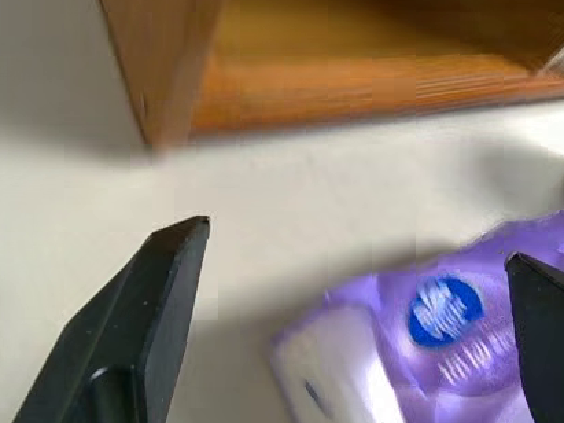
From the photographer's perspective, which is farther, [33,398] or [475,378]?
[475,378]

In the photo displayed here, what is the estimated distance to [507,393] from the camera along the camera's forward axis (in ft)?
0.47

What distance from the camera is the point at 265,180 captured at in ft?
0.71

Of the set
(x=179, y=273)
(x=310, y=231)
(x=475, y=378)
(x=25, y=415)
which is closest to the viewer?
(x=25, y=415)

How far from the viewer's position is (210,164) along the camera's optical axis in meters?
0.21

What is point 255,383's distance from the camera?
0.17m

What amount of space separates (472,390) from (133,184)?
5.25 inches

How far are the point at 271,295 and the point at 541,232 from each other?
95 millimetres

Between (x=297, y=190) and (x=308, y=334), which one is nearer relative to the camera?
(x=308, y=334)

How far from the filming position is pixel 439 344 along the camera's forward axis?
0.15 metres

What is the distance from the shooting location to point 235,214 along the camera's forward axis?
0.20 metres

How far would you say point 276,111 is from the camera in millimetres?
223

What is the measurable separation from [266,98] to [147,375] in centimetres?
16.3

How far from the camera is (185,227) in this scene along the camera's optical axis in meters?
0.10

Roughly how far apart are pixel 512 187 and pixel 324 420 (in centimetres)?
16.2

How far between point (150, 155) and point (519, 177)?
0.17 metres

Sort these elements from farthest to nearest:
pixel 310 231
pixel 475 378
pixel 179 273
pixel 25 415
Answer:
pixel 310 231 → pixel 475 378 → pixel 179 273 → pixel 25 415

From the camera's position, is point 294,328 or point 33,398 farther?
point 294,328

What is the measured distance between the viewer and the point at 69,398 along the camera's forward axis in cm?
6.6

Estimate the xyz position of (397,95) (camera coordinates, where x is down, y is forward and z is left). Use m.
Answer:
(-0.053, 0.245, -0.053)

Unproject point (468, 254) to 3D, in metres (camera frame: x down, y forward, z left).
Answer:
(0.014, 0.174, -0.062)

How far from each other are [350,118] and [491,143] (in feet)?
0.26

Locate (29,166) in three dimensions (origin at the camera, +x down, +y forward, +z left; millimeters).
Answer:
(-15, 194, 87)
